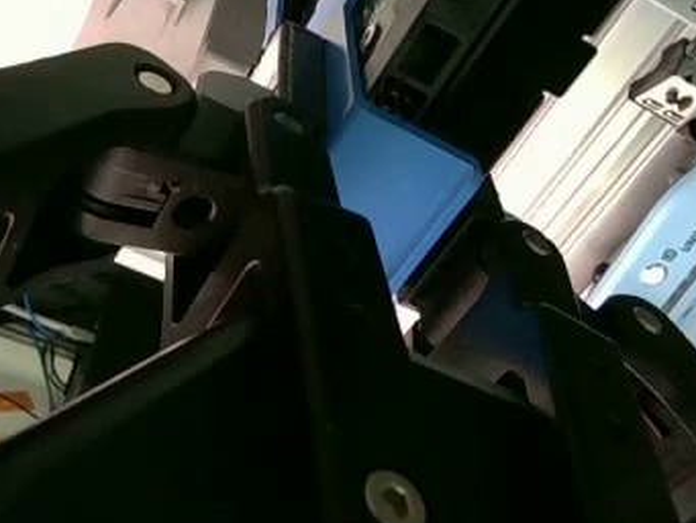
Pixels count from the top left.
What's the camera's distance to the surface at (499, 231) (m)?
Approximately 0.131 m.
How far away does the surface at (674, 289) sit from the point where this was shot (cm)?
About 56.3 cm.
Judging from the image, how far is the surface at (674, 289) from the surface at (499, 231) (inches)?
About 18.7 in.
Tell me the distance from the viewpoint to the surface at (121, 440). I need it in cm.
6.8 cm or so.
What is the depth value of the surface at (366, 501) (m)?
About 0.068 m.
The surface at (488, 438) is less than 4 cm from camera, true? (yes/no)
no
